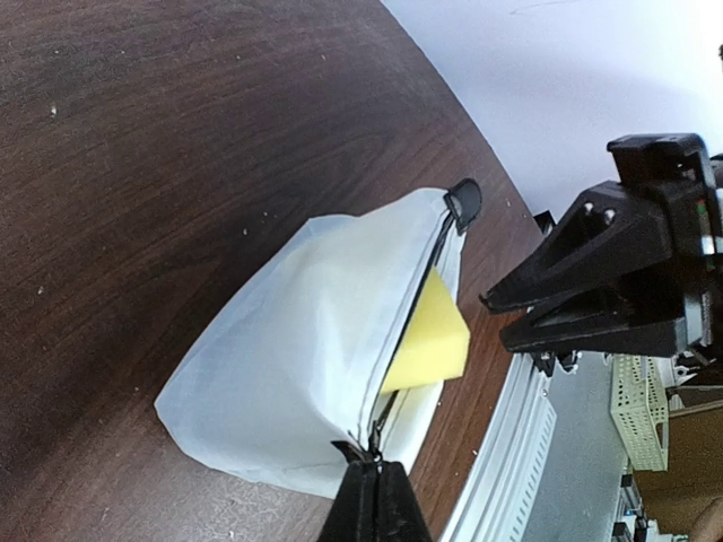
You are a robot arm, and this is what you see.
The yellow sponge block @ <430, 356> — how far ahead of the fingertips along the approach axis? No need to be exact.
0.06 m
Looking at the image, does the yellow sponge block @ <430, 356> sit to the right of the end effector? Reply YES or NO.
YES
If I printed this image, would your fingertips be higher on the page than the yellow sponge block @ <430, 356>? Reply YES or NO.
NO
